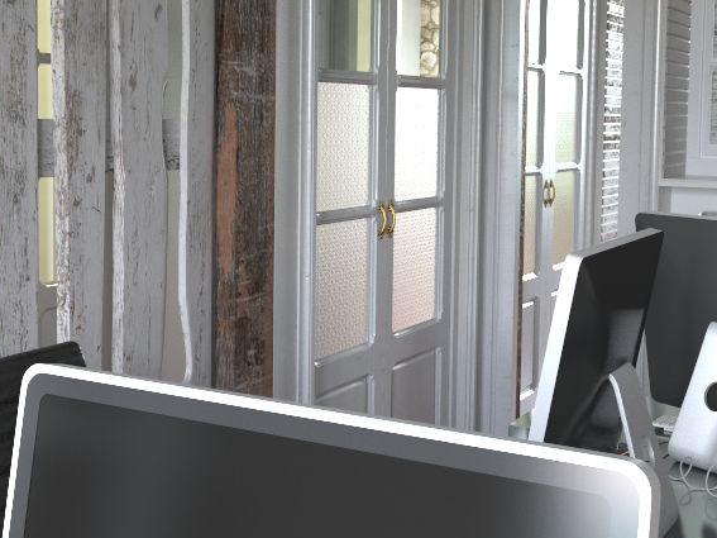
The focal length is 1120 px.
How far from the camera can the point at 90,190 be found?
2353mm

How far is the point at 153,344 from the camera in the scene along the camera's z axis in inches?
102

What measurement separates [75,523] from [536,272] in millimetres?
4165

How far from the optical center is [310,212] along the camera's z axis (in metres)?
3.02

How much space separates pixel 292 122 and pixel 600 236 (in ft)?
9.46

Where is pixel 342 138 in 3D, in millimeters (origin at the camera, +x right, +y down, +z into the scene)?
(-49, -388, 3309)

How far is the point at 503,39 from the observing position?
404 cm

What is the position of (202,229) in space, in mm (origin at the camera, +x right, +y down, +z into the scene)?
(-378, -96, 2716)

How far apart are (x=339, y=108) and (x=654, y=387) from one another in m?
1.31

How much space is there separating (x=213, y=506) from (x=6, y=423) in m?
1.06

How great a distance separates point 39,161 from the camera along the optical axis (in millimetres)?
2241

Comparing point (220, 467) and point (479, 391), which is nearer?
point (220, 467)

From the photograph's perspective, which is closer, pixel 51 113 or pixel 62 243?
pixel 62 243

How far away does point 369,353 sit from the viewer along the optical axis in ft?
11.6

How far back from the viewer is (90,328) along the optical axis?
7.85 feet

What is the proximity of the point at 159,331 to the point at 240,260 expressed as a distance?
0.99ft

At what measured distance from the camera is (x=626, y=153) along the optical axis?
388cm

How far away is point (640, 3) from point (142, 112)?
2.04m

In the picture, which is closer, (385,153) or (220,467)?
(220,467)

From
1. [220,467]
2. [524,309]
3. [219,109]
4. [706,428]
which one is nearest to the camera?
[220,467]

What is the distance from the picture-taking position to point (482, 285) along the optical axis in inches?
165

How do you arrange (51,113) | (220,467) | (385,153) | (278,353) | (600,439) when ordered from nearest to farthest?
(220,467) < (600,439) < (278,353) < (385,153) < (51,113)

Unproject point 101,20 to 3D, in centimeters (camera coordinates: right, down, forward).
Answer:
(-54, -53, 234)
